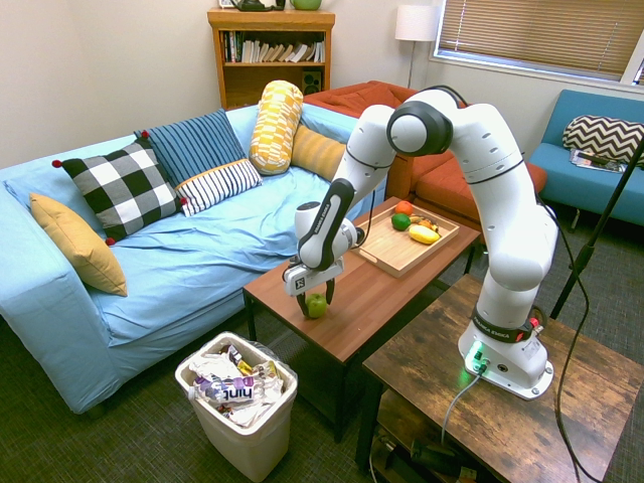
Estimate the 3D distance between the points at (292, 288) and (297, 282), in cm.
2.3
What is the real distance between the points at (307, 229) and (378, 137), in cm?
33.6
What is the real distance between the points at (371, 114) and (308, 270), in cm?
48.1
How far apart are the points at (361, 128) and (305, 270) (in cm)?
44.4
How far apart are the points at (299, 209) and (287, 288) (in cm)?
22.8
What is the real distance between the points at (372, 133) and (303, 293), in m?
0.52
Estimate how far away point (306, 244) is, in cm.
98.4
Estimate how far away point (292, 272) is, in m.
1.12
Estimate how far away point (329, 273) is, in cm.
119.6
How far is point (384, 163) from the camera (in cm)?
88.2
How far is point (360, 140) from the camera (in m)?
0.87
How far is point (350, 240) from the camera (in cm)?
104.3
